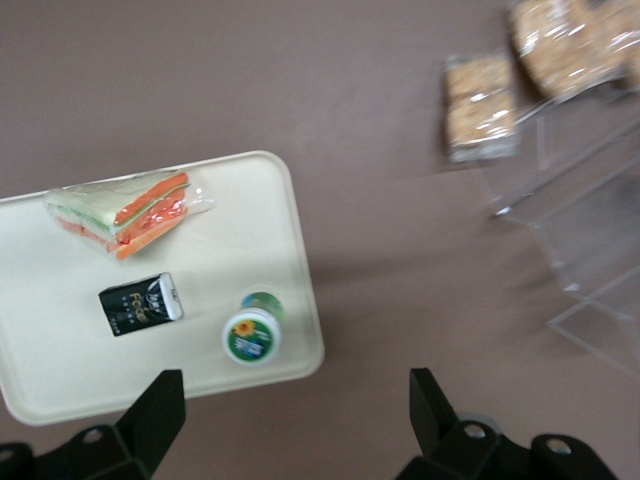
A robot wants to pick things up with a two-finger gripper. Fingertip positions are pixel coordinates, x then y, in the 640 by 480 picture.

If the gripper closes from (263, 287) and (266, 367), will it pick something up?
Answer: Yes

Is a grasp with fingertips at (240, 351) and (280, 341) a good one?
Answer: No

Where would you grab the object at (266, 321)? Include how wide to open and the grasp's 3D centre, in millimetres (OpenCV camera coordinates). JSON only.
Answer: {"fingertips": [[220, 314], [289, 341]], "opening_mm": 77, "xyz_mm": [-72, 91, 401]}

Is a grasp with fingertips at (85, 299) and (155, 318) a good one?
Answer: No

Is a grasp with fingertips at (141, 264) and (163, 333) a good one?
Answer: No

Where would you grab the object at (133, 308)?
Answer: [[134, 270], [156, 330]]

